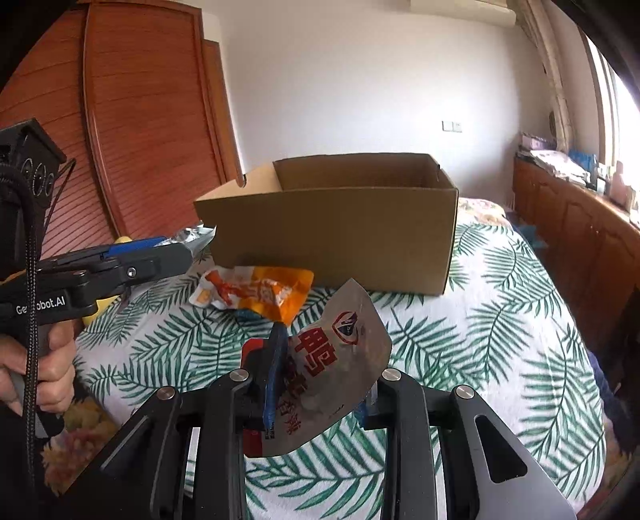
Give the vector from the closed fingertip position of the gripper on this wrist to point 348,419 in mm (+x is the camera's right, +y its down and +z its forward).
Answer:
(24, 73, 21)

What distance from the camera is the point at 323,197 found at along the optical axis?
0.217 metres

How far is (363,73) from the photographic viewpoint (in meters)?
1.414

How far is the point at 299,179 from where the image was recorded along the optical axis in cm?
45.6

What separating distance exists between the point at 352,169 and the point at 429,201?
25.2 cm

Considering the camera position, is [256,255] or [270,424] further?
[256,255]

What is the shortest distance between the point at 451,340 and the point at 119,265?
9.91 inches

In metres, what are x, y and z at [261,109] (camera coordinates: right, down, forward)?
(-0.440, -1.339, 1.775)

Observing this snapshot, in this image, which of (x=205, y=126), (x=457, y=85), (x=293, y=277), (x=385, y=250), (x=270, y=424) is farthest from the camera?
(x=457, y=85)

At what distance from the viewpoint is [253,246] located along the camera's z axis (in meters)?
0.282

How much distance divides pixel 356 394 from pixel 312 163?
0.428 meters

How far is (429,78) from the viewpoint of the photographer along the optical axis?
50.24 inches

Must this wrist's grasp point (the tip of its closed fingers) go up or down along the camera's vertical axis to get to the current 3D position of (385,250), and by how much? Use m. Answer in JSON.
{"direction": "up", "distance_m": 0.051}

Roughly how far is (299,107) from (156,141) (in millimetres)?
1315

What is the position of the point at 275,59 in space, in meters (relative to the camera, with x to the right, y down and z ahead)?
(-0.307, -1.692, 1.485)

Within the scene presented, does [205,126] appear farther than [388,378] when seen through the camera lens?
Yes

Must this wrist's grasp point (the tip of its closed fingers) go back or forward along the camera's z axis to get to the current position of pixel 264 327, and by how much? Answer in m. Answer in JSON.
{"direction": "forward", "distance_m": 0.116}

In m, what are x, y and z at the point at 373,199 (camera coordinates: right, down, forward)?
(0.053, -0.057, 0.204)

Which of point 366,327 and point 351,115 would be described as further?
point 351,115

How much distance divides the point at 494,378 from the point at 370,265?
16.4 cm

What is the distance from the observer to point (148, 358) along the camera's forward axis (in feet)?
0.711

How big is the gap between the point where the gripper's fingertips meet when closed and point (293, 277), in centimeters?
13.0

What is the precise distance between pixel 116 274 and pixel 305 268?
20.2 cm

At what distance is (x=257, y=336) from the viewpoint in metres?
0.236

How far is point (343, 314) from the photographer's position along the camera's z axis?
9.2 centimetres

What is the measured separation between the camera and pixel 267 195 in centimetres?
23.4

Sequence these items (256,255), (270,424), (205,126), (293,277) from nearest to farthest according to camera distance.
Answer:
(270,424)
(293,277)
(256,255)
(205,126)
